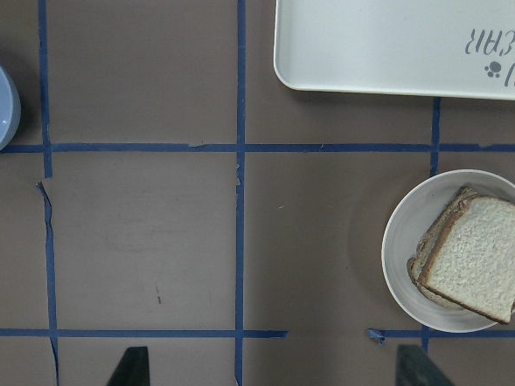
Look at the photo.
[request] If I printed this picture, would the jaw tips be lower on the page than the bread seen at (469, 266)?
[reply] yes
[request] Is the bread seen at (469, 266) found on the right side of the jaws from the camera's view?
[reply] yes
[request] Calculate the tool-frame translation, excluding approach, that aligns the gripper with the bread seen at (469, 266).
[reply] right 26.5 cm and down 4.4 cm
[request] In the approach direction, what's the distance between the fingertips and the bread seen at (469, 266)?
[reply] 32.1 cm
